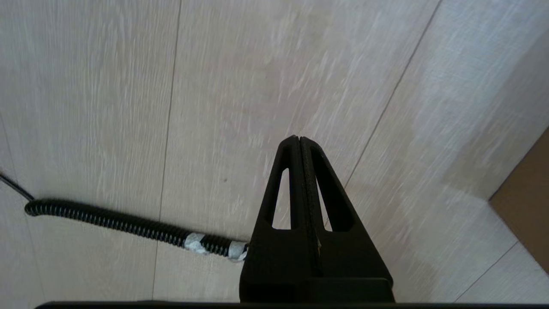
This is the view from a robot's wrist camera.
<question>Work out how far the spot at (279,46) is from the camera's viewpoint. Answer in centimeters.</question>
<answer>21.5 centimeters</answer>
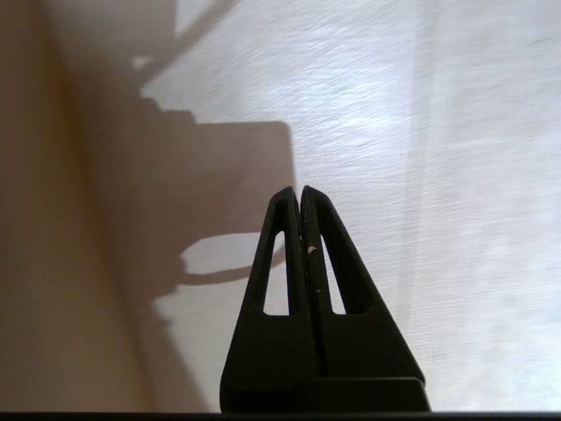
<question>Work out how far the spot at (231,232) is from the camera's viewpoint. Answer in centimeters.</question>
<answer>18.4 centimeters</answer>
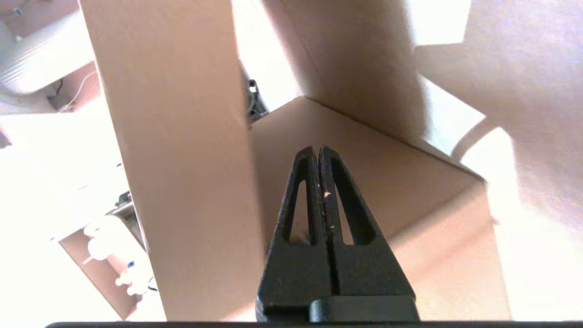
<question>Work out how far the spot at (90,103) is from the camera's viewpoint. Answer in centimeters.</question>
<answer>133.3 centimeters</answer>
